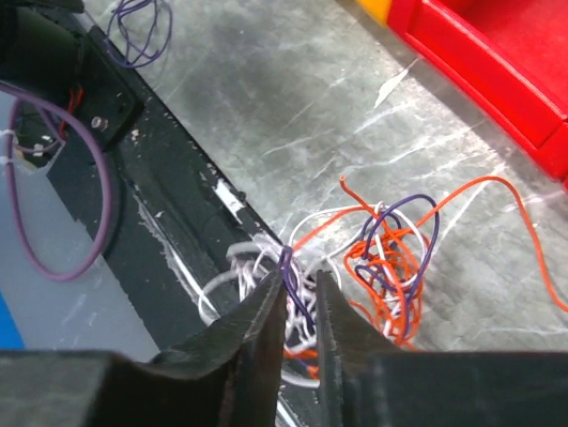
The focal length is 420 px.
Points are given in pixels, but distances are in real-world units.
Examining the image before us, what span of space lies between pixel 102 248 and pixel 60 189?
0.080 metres

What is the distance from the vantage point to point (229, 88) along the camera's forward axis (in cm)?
31.1

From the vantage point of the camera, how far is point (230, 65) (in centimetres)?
31.4

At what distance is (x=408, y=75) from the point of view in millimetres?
245

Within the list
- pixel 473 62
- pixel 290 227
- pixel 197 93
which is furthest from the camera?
pixel 197 93

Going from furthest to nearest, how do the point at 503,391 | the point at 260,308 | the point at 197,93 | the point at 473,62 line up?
the point at 197,93
the point at 473,62
the point at 260,308
the point at 503,391

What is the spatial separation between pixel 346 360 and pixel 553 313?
17.0cm

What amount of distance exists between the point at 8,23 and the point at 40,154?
116 mm

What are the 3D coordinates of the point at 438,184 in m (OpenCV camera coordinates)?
(0.085, -0.016, 0.226)

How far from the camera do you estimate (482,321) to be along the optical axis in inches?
8.04

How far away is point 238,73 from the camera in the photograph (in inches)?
12.18

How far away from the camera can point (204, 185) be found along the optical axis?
307mm

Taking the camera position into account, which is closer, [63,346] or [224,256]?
[224,256]

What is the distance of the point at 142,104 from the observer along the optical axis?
351 mm

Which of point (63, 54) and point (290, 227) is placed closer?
point (290, 227)

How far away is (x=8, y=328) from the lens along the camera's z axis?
0.379 meters

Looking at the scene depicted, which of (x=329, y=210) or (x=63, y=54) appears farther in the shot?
(x=63, y=54)

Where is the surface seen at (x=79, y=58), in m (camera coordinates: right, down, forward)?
(-0.174, -0.132, 0.376)

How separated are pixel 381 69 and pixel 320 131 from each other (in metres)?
0.052

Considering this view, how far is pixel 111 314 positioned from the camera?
33.0 centimetres

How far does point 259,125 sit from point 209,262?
3.95 inches

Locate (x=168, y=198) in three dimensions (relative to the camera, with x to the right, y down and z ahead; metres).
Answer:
(-0.086, -0.011, 0.322)

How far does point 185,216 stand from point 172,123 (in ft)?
0.250
